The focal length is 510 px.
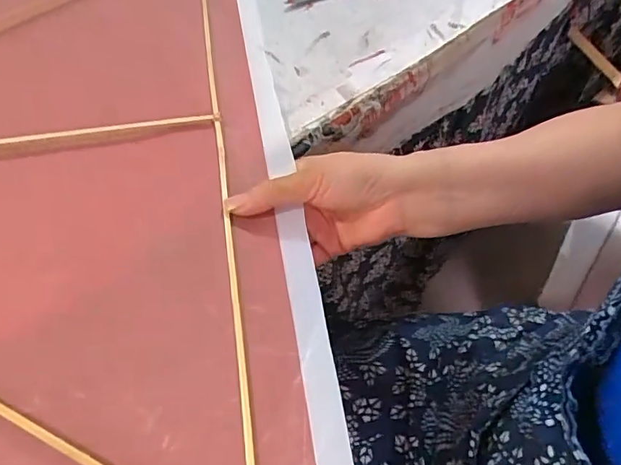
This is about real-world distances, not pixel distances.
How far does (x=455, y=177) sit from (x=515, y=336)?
24.4 cm

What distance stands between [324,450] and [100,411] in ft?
0.40

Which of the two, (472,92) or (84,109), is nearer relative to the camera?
(84,109)

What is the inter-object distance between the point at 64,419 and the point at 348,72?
1.114ft

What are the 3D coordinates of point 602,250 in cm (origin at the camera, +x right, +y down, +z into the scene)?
(36.9, 2.2, 61.5)

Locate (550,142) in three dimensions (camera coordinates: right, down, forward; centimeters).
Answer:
(17.8, -6.6, 37.0)

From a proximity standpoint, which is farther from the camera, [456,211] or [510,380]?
[510,380]

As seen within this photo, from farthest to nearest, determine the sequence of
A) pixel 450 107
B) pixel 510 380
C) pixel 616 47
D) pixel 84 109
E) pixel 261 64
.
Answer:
pixel 616 47 > pixel 450 107 > pixel 84 109 > pixel 261 64 > pixel 510 380

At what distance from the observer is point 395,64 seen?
0.46 m

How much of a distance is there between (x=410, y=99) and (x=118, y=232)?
0.29m

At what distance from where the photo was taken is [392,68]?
457 mm

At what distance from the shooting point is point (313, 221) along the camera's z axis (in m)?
0.38

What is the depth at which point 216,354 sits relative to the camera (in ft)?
0.97

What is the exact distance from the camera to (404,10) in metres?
0.51

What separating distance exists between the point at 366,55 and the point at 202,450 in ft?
1.17

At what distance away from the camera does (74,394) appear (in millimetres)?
281

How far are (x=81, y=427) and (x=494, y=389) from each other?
0.32 meters

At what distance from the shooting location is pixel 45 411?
275mm

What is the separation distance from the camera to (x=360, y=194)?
1.103 ft

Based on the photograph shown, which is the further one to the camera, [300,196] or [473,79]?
[473,79]

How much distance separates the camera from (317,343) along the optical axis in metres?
0.30

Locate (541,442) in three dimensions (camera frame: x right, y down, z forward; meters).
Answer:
(0.155, 0.141, 0.321)

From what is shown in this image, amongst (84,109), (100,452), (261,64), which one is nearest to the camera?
(100,452)
